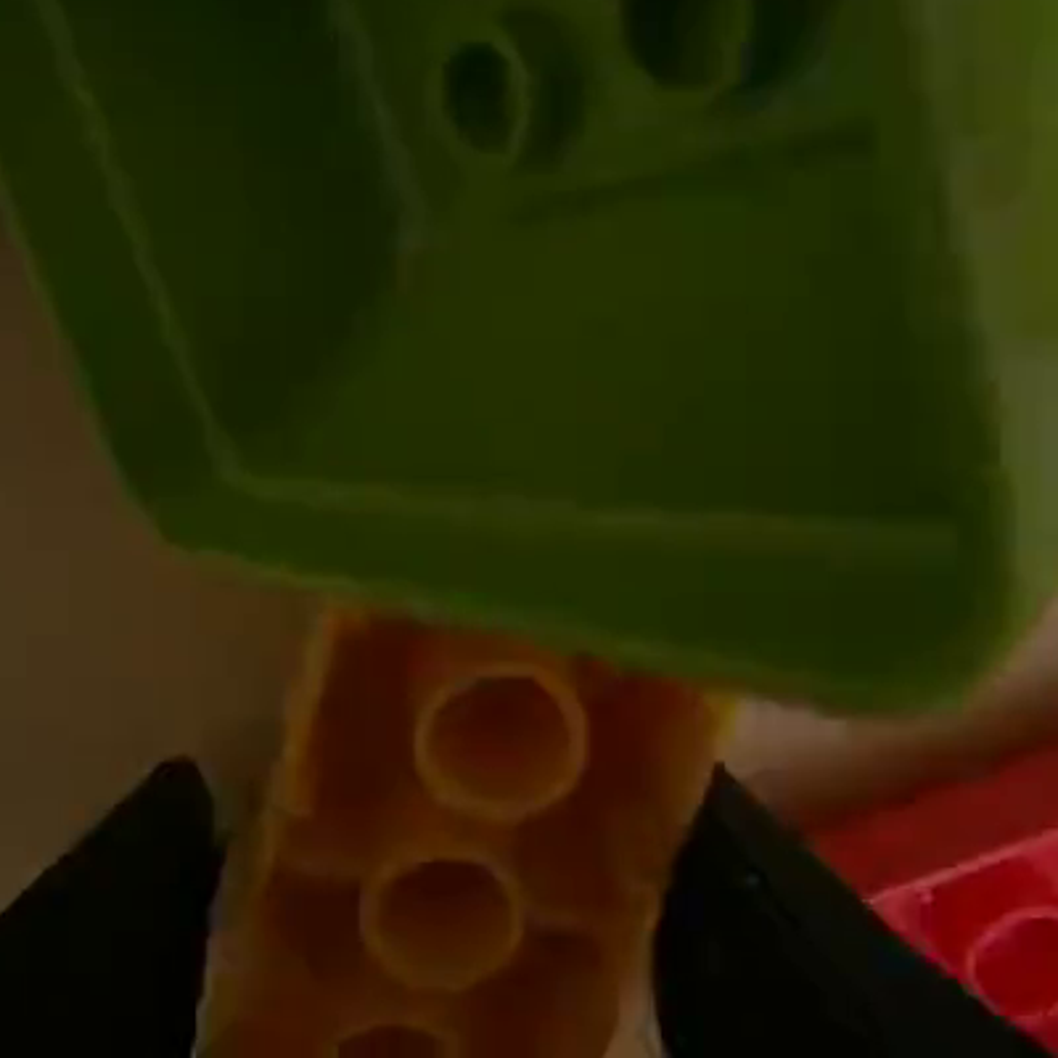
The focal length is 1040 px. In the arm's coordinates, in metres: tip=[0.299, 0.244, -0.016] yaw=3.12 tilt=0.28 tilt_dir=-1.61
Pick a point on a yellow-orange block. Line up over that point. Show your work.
Yellow-orange block: at (472, 847)
Where the gripper would land: (435, 808)
Error right in the image ~ 0.003 m
Error up in the image ~ 0.008 m (measured parallel to the ground, though from here the point appears below the landing spot)
Image right, in the arm's axes = (cos(yaw), sin(yaw)) = (cos(3.12), sin(3.12)) = (-1.000, 0.022)
Image up, in the arm's axes = (-sin(yaw), cos(yaw)) = (-0.022, -1.000)
Move = error right * image right + error up * image up = 0.003 * (-1.000, 0.022) + 0.008 * (-0.022, -1.000) = (-0.003, -0.008) m
Goal = tip + move = (0.299, 0.244) + (-0.003, -0.008) = (0.296, 0.236) m
Distance to move = sqrt((-0.003)**2 + (-0.008)**2) = 0.009 m
Lined up to begin with (within 0.02 m)? 0.009 < 0.02, so yes
